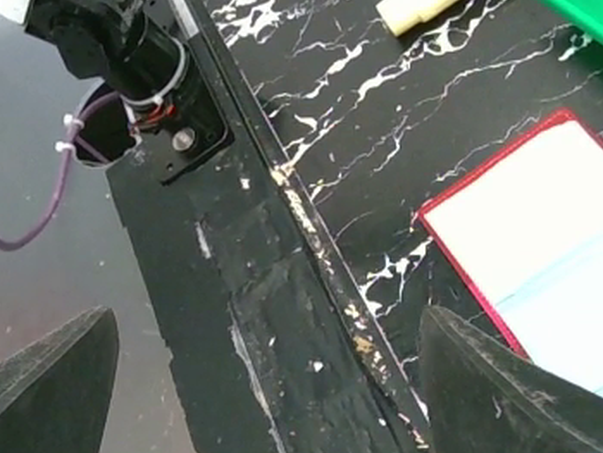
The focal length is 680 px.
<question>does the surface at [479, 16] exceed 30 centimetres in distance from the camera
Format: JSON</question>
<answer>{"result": true}</answer>
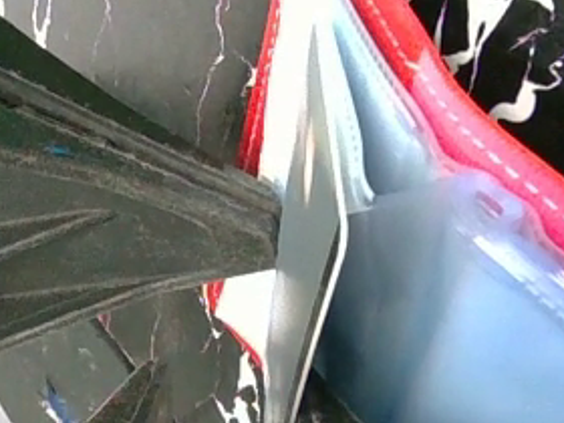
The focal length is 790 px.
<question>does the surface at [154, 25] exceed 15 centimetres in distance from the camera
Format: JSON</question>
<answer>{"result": true}</answer>
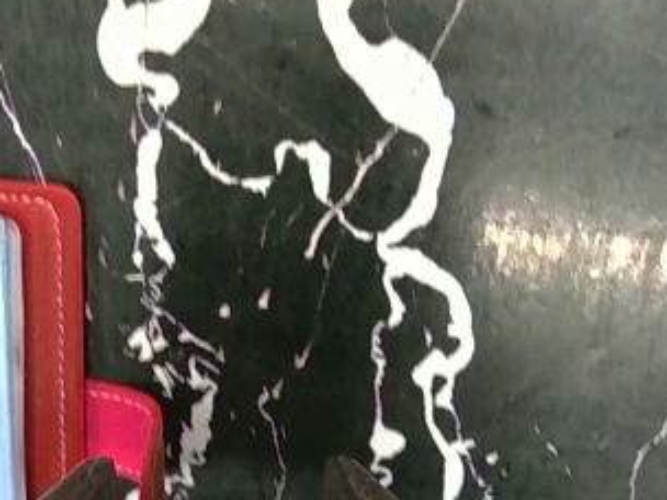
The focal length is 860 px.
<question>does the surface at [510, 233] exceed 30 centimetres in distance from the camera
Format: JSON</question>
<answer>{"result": false}</answer>
